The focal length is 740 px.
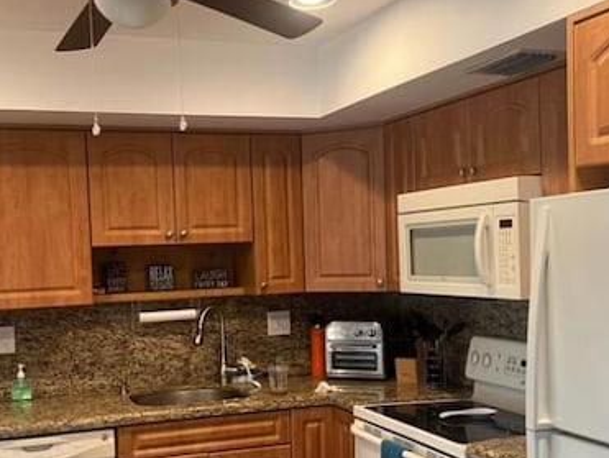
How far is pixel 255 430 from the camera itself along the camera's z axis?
9.44ft

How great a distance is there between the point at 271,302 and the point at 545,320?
198 centimetres

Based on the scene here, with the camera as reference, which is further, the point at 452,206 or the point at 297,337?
the point at 297,337

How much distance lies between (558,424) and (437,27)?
1.16 m

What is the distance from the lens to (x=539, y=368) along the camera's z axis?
5.63ft

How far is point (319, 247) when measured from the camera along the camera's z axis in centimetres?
333

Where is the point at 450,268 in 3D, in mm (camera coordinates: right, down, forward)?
(518, 143, 2684)

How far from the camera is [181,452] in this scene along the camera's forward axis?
109 inches

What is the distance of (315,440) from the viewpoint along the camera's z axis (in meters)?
2.97

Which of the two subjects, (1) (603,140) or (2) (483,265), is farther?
(2) (483,265)

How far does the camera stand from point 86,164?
9.75 feet

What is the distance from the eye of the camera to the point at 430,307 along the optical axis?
3404mm

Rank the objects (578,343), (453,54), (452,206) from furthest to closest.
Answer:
(452,206) > (453,54) > (578,343)

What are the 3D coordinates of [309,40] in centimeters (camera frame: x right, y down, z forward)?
(1, -68, 274)

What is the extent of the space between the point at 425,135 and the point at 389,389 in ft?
3.46

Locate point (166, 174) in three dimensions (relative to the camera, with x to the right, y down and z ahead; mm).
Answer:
(-583, -228, 3111)

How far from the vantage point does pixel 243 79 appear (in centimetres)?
290

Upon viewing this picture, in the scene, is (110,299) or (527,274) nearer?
(527,274)

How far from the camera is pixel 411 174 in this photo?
10.1ft

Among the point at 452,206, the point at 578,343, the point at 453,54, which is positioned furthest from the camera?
the point at 452,206

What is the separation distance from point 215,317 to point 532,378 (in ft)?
6.47

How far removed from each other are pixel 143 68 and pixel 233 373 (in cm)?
145

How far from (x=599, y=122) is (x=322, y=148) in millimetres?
1686
